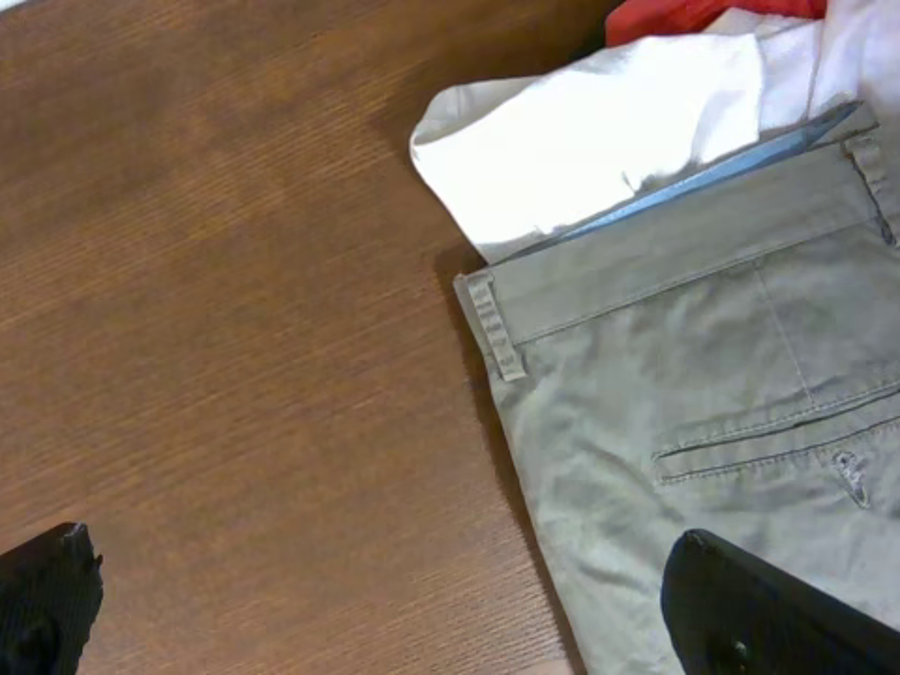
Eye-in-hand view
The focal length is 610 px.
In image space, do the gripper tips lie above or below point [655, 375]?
In the image, the gripper tips are below point [655, 375].
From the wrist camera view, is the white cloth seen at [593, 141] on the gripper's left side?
No.
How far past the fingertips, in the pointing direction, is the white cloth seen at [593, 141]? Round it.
Around 21 cm forward.
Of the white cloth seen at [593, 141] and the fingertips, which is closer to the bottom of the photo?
The fingertips are closer to the bottom edge than the white cloth seen at [593, 141].
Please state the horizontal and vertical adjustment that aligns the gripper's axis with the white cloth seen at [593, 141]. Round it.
Move the gripper 9 cm right and 4 cm up.
